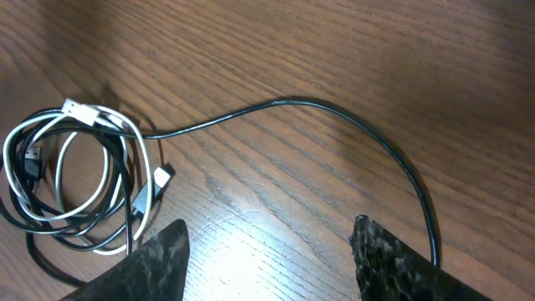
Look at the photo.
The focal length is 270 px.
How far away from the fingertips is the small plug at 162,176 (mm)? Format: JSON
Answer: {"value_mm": 147}
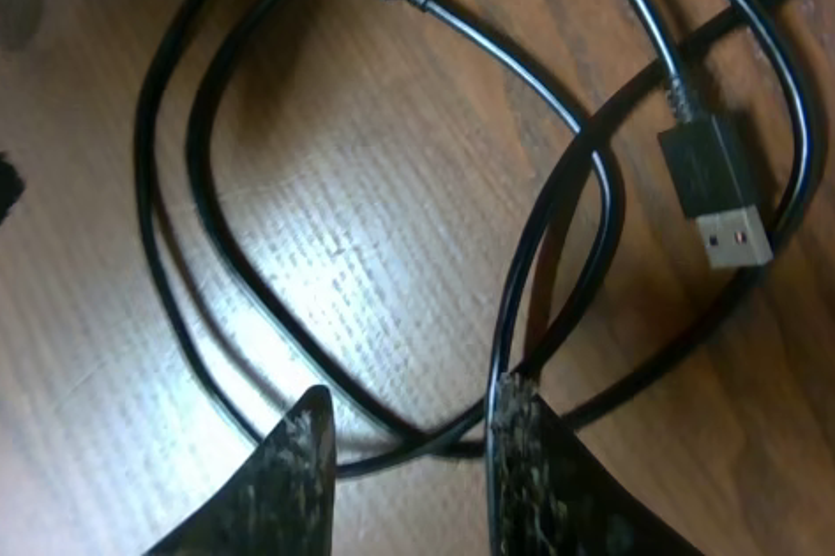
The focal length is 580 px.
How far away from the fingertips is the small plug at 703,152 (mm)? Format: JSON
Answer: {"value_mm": 88}
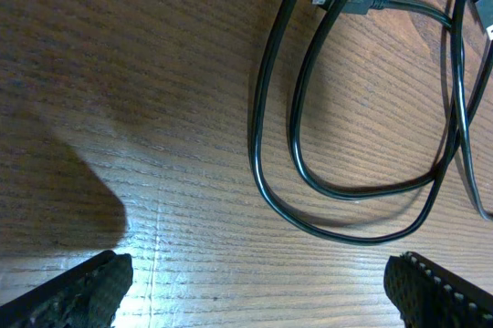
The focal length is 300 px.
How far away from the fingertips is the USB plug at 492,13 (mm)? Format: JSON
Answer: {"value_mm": 187}
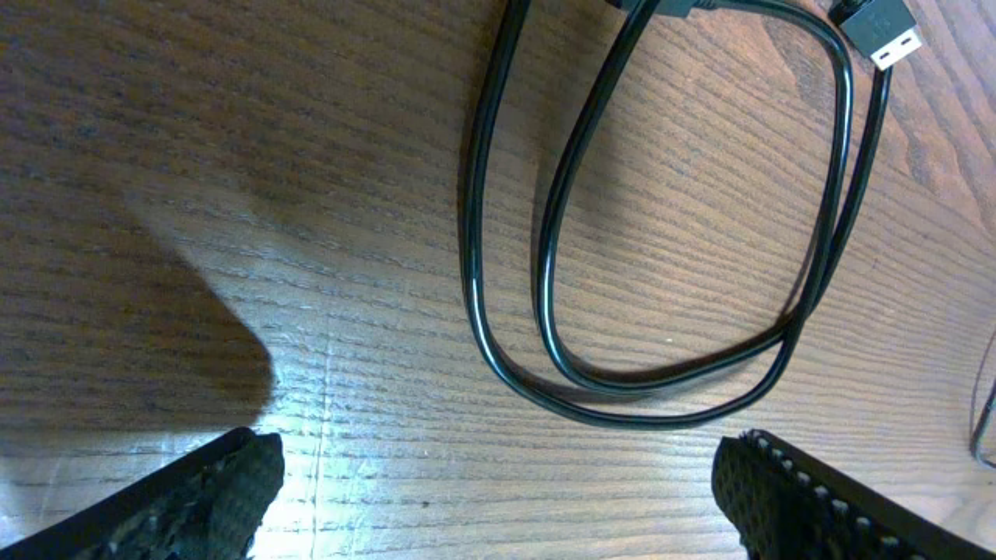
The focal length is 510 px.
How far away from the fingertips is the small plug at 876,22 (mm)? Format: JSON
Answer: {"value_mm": 171}
